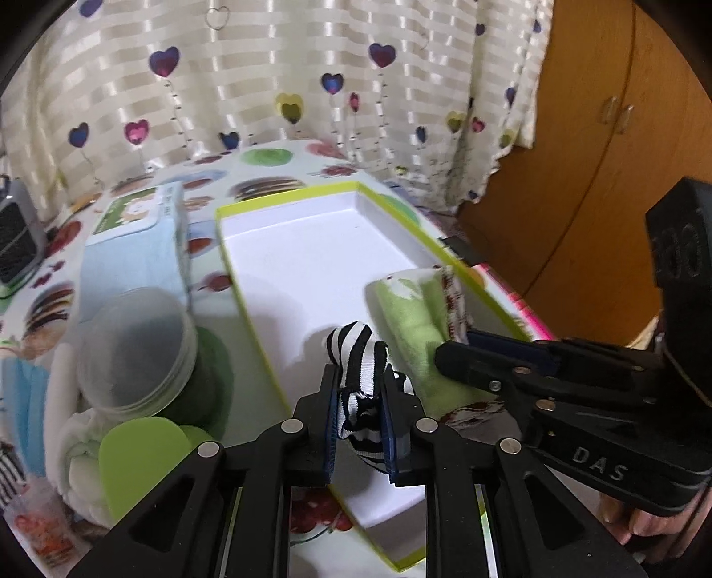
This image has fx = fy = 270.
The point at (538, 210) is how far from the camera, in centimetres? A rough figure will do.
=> ~69 centimetres
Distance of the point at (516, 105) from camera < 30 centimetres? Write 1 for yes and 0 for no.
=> 0
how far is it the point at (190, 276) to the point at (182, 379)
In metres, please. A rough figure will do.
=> ~0.14 metres
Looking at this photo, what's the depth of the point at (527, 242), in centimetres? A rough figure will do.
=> ~76 centimetres
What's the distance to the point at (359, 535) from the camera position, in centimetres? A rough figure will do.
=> ~10 centimetres
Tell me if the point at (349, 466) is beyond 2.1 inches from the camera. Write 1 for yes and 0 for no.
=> 1
